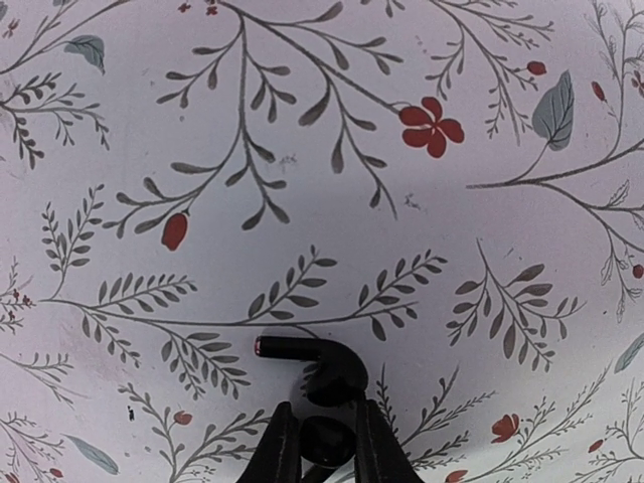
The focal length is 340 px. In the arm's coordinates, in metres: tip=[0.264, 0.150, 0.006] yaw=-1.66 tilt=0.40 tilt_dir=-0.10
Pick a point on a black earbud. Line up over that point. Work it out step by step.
Black earbud: pixel (338, 382)
Going straight down, the gripper lands at: (327, 412)
Offset right in the picture ≈ 0.004 m
Offset up in the picture ≈ 0.012 m
Picture right, in the arm's axes = (cos(yaw), sin(yaw)) = (cos(-1.66), sin(-1.66)) = (-0.089, -0.996)
Picture up, in the arm's axes = (-sin(yaw), cos(yaw)) = (0.996, -0.089)
Move = offset right * picture right + offset up * picture up = 0.004 * (-0.089, -0.996) + 0.012 * (0.996, -0.089) = (0.012, -0.005) m
Goal = tip + move = (0.264, 0.150) + (0.012, -0.005) = (0.276, 0.145) m
Distance to move = sqrt(0.012^2 + (-0.005)^2) = 0.013 m
Lined up before moving (within 0.02 m)? 0.013 < 0.02, so yes
